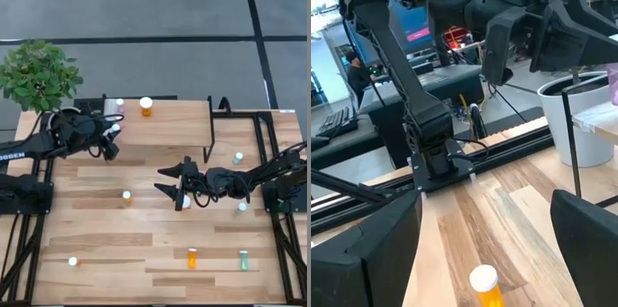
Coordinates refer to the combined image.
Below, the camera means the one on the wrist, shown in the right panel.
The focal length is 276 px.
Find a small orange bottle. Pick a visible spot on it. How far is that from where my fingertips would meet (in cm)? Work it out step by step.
Where the fingertips would meet: at (488, 202), depth: about 10.9 cm
Small orange bottle: at (483, 286), depth: about 25.7 cm
Ahead = object depth - fingertip depth = 25.7 - 10.9 = 14.8 cm
Right of the fingertips: about 1.0 cm
Down from the fingertips: about 10.4 cm
Total distance = sqrt(ahead^2 + right^2 + down^2) = sqrt(14.8^2 + 1.0^2 + 10.4^2) = 18.1 cm
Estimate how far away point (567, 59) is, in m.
0.25
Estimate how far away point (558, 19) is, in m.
0.23
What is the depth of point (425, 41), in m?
0.83
